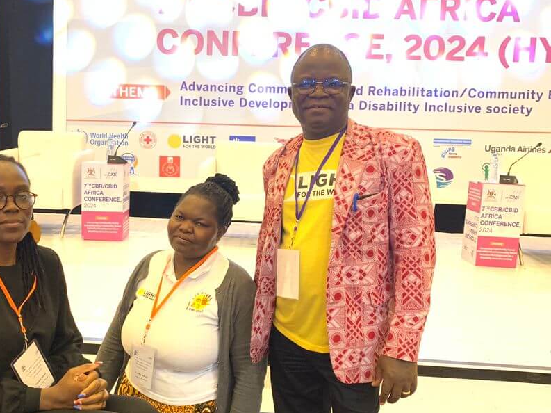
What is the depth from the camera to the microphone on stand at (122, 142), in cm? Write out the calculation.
Edges: (132, 121), (121, 164)
Real size across the view ≈ 34.8 cm
Apparent size = √((132 − 121)² + (164 − 121)²) = 44 px
Focal length ≈ 650 px
Depth = focal length × real size / apparent size = 650 × 34.8 / 44 = 514.1 cm
